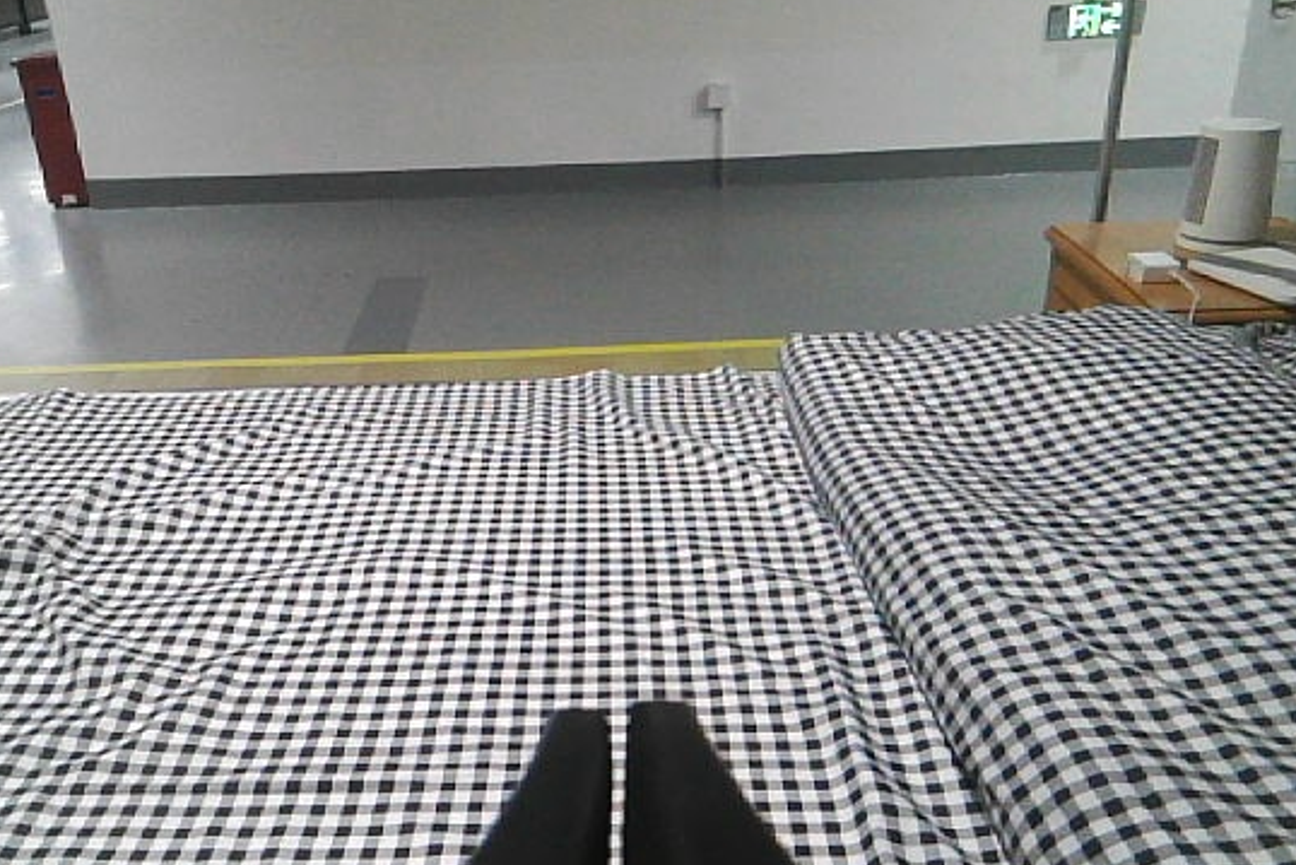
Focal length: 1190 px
The longest side of the white cylinder @ <1232, 167> is approximately 18cm.
